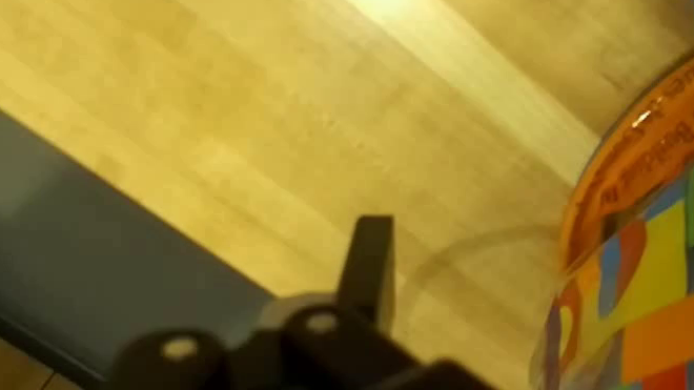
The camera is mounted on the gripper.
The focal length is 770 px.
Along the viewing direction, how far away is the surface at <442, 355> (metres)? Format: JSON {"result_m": 0.424}
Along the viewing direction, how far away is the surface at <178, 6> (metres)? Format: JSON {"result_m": 0.326}
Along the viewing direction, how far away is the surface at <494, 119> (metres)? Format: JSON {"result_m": 0.311}
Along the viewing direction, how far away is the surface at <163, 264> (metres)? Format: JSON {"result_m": 2.110}
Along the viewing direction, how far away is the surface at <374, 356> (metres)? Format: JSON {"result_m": 0.107}
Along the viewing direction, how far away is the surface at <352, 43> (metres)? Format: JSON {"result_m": 0.310}
